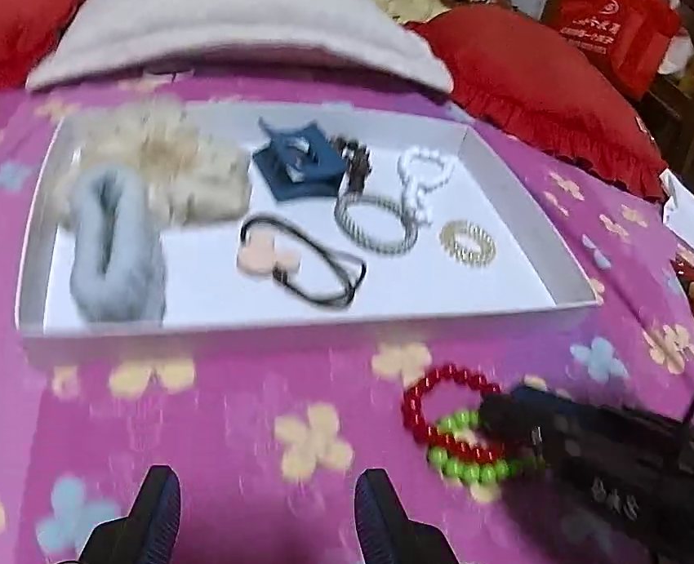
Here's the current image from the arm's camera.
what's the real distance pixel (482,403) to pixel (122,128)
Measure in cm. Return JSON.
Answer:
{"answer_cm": 27.8}
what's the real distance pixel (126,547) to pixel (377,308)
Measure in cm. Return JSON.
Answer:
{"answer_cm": 22.1}
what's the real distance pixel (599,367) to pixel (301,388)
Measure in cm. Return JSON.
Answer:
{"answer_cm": 20.5}
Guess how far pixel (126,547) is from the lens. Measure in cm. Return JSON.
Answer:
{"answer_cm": 7.6}
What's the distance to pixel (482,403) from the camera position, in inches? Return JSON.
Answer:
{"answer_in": 9.6}
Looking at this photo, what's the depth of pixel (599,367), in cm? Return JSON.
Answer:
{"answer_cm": 30.7}
